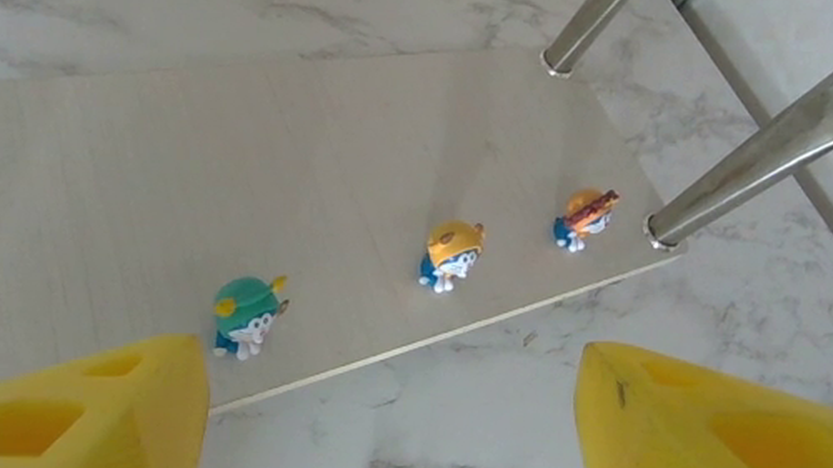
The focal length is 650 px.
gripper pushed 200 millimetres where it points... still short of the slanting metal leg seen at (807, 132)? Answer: Yes.
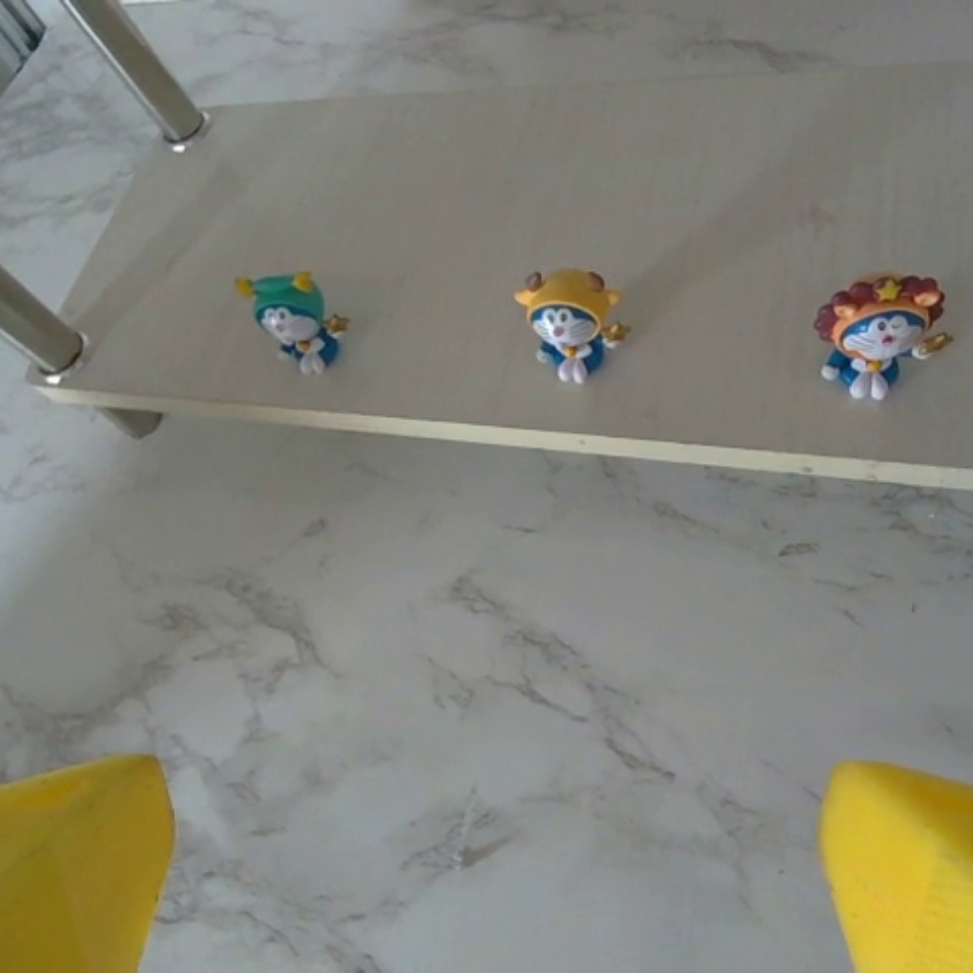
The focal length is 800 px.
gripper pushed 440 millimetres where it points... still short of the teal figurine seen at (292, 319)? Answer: No.
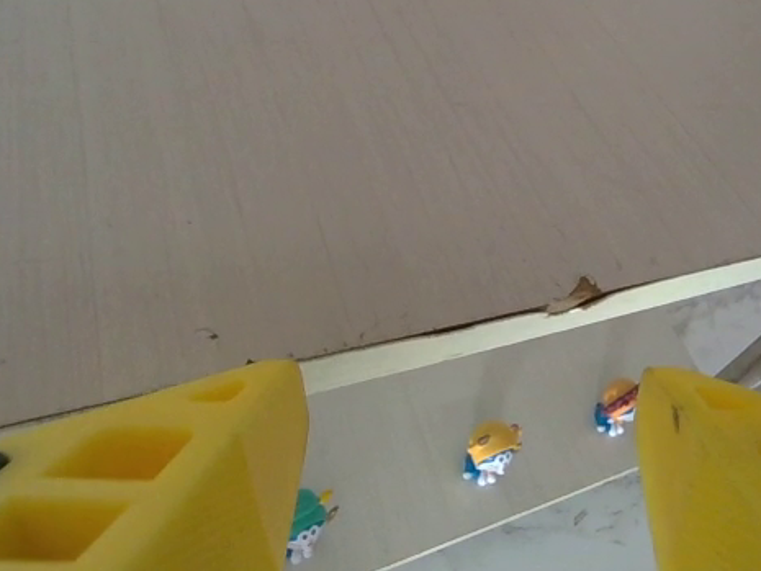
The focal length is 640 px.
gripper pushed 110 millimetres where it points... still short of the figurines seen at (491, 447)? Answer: Yes.
